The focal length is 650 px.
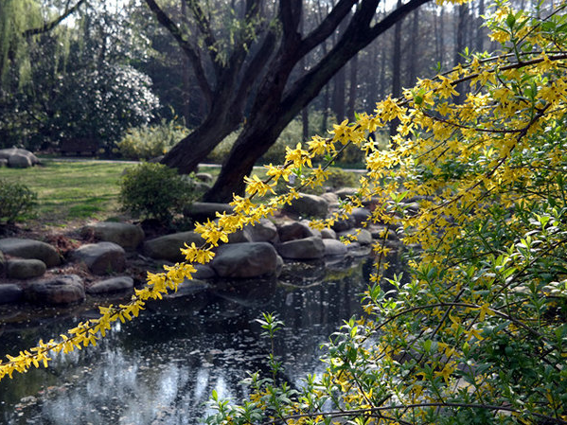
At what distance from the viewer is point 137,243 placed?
1017cm

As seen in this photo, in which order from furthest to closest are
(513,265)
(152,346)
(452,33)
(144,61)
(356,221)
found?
(452,33)
(144,61)
(356,221)
(152,346)
(513,265)

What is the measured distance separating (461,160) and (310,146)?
913 mm

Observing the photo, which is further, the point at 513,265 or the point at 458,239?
the point at 458,239

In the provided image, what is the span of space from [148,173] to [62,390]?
5649 millimetres

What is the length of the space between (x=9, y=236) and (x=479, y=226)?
810 centimetres

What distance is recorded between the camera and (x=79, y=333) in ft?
7.49

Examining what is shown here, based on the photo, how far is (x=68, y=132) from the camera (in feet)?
72.3

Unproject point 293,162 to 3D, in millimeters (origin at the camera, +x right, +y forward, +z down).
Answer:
(34, 2148, -165)

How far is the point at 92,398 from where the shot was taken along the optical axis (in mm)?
5376

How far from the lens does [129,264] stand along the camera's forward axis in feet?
31.3

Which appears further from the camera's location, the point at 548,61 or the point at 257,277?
the point at 257,277

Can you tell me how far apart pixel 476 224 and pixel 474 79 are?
0.68 meters

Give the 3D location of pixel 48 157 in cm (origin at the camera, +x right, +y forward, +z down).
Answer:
(-777, 2119, -182)

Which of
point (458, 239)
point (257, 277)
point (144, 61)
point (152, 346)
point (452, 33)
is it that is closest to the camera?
point (458, 239)

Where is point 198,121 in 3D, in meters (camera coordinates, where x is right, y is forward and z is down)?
(-3.85, 29.19, -4.10)

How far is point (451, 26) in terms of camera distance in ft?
172

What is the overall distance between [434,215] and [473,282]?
59 cm

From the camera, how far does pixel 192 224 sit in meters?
10.9

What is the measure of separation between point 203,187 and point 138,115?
11.0m

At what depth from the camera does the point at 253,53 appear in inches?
1192

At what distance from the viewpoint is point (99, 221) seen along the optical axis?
34.3ft

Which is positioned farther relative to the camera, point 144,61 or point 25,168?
point 144,61
